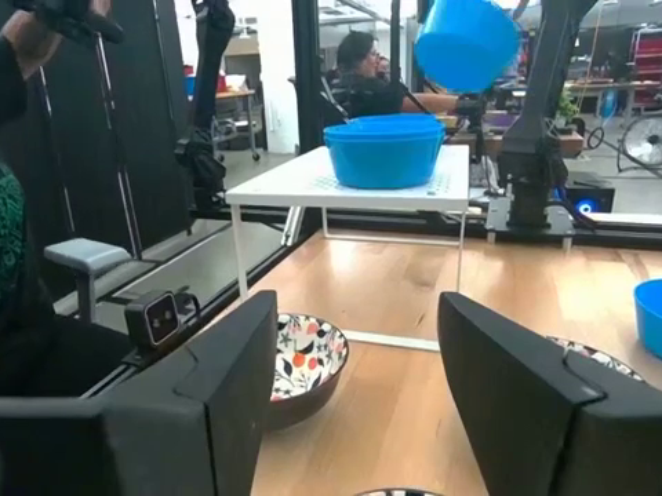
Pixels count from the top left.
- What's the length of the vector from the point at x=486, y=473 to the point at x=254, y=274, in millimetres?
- 590 mm
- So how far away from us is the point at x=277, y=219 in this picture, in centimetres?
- 89.3 cm
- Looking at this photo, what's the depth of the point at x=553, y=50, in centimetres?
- 62.4 cm
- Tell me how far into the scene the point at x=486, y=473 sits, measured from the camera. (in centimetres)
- 8.5 cm
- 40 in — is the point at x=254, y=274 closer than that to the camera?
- Yes
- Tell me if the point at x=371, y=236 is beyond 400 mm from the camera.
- Yes
